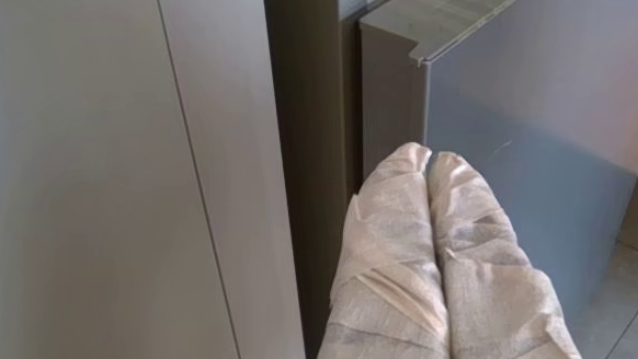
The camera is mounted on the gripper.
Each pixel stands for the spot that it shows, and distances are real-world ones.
distance from the spot at pixel x=16, y=92 to the spot at pixel x=263, y=97 is roughly 15.9cm
The straight-line distance between the spot at pixel x=464, y=51 and the spot at pixel x=325, y=38 is 8.1cm.
The picture puts the spot at pixel x=250, y=275 at a depth of 48.3cm.
In the real scene, the spot at pixel x=250, y=275 and the spot at pixel x=425, y=109 are separated by 17.0cm, point to point.
The distance from the camera to the spot at pixel x=16, y=92 is 28.3cm.
Judging by eye, the spot at pixel x=325, y=38 is 42.0cm from the camera.
